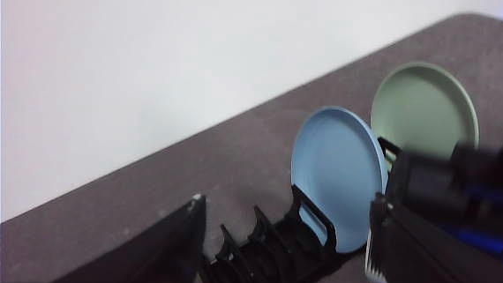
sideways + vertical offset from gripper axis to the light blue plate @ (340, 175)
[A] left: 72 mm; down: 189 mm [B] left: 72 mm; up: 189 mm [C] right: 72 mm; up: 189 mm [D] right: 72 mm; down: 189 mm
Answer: D
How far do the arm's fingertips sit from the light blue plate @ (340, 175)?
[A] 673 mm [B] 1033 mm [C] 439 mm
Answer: C
